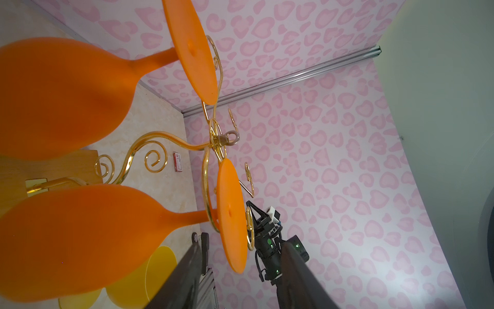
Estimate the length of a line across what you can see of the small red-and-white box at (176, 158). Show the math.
Physical size ~ 7.4 cm
Opposite edges: (176, 152), (178, 171)
Size in pixels = sqrt((178 - 176)**2 + (171 - 152)**2) = 19 px
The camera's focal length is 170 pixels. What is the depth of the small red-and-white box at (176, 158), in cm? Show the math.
Depth = focal length * physical size / size in pixels = 170 * 7.4 / 19 = 66.2 cm
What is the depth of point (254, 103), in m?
0.868
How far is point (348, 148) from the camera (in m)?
0.766
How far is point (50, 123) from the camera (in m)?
0.128
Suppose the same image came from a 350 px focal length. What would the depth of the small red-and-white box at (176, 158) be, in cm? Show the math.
Depth = focal length * physical size / size in pixels = 350 * 7.4 / 19 = 136.3 cm
